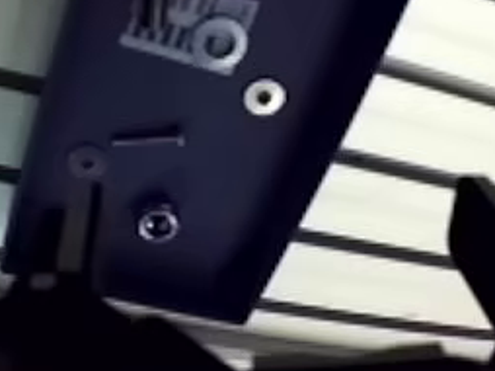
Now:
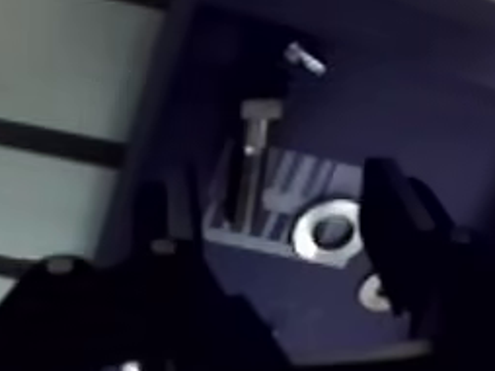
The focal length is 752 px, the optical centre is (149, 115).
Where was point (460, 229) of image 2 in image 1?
on the gripper
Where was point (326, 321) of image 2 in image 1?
[216, 123]
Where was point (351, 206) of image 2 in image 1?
[233, 23]
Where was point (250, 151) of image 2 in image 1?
out of view
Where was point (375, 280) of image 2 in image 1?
[257, 90]
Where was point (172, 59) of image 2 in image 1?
out of view
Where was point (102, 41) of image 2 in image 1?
out of view
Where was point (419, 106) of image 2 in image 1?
out of view
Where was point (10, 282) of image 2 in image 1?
out of view
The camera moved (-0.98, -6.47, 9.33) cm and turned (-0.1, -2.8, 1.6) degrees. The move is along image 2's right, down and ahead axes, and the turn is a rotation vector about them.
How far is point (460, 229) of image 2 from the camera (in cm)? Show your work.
In image 1: it moves with the camera, so can't triangulate
Depth ≈ 13.9 cm
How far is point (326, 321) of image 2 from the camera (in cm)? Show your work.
In image 1: (216, 123)
Lens distortion: too large to triangulate
Depth ≈ 23.5 cm
